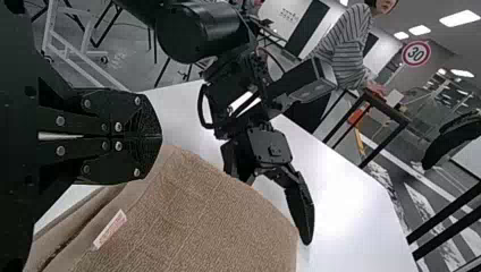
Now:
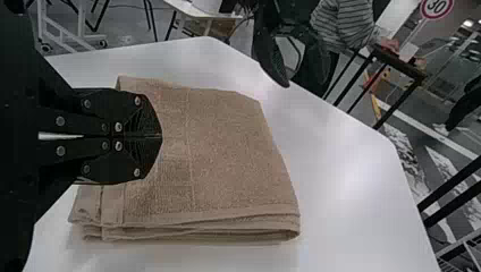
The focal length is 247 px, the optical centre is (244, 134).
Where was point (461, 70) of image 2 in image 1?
[435, 112]
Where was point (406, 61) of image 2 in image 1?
[392, 106]
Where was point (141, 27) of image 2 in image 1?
[141, 47]
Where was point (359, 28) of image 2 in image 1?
[351, 72]
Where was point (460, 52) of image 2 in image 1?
[434, 96]
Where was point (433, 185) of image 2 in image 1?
[411, 222]
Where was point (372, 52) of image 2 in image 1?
[362, 95]
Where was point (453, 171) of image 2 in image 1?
[429, 209]
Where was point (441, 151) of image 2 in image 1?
[418, 188]
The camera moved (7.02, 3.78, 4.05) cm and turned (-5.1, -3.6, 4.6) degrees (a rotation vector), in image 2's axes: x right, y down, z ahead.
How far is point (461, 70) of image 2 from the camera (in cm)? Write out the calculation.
Same point in image 1: (435, 112)
Lens distortion: small
With the camera's turn undone = (435, 112) rotated by (5.1, 3.6, -4.6) degrees = (461, 71)
Shift in y = 71 - 70 = 1 px, too small to triangulate
Depth by eye ≈ 573.7 cm
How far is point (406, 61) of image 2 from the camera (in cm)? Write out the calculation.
Same point in image 1: (392, 106)
Lens distortion: small
With the camera's turn undone = (392, 106) rotated by (5.1, 3.6, -4.6) degrees = (413, 69)
Shift in y = 69 - 61 = 8 px, too small to triangulate
Depth by eye ≈ 150.7 cm
